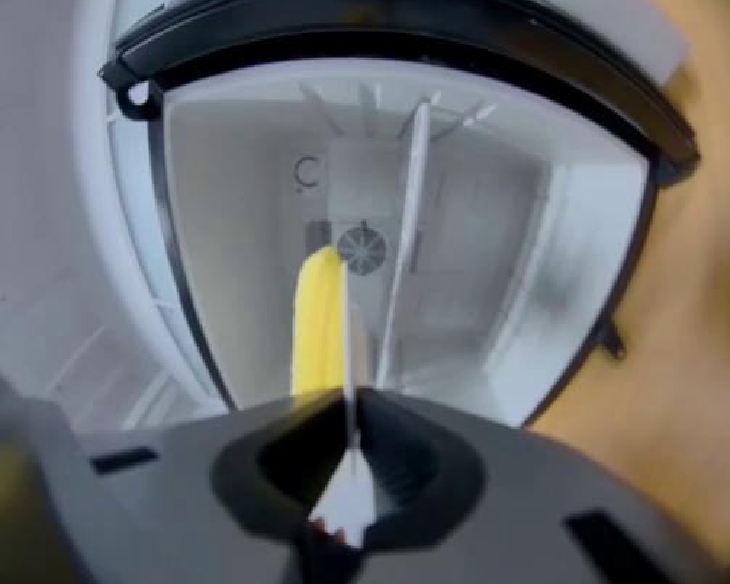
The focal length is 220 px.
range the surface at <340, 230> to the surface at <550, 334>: 0.330 metres
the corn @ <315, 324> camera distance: 0.133 metres
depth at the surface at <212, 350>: 0.200 metres
